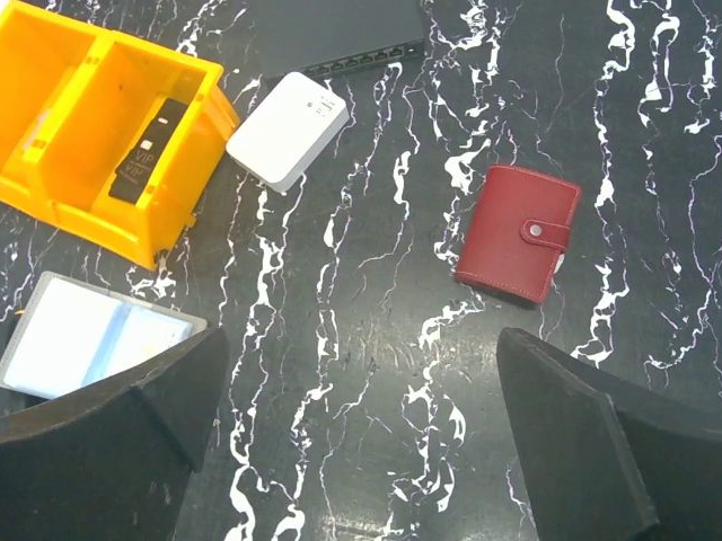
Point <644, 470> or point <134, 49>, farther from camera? point <134, 49>
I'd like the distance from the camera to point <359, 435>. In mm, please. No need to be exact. 392 millimetres
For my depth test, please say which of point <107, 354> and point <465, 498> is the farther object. point <107, 354>
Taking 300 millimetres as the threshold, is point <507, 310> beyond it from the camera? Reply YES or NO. YES
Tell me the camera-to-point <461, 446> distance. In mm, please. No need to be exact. 379 millimetres
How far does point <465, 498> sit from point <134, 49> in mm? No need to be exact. 466 millimetres
